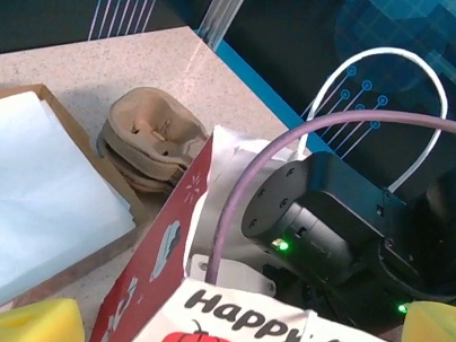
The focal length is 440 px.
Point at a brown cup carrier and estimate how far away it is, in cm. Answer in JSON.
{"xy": [151, 154], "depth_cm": 46.8}
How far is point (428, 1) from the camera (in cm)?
64.6
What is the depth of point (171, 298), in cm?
20.9
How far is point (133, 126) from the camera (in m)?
0.525
